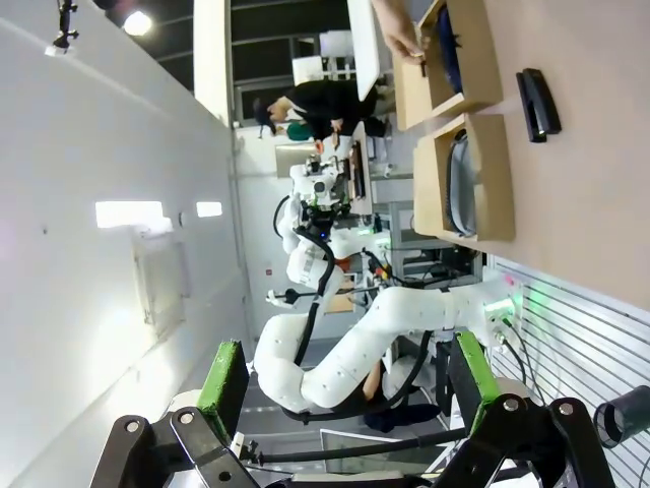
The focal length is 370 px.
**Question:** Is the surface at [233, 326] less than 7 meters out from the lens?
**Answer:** yep

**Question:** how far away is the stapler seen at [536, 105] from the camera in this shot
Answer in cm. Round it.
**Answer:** 48 centimeters from the camera.

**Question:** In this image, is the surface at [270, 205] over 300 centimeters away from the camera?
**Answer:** yep

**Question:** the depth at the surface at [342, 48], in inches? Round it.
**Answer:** It's 177 inches away.

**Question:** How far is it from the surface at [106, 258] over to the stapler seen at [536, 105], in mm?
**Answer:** Estimated: 2447 millimeters.

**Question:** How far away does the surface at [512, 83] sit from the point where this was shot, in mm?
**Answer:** Estimated at 565 millimeters.

